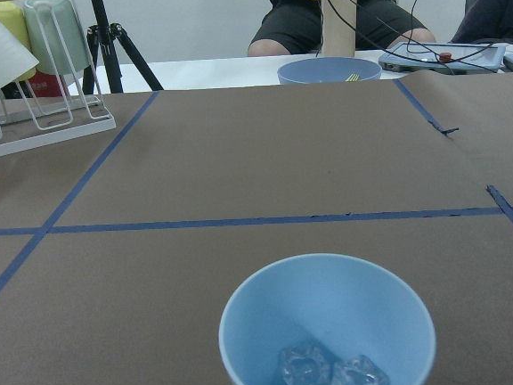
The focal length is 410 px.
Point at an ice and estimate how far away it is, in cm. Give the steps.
Pixel: (359, 384)
Opposite edges: (331, 383), (388, 383)
Size in the image = 388 − 331 = 57 px
Real size ≈ 2.7 cm
Depth = focal length × real size / size in the image = 410 × 2.7 / 57 = 19.4 cm
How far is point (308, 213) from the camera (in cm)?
36.7
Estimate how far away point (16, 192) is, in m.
0.428
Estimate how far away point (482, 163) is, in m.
0.427
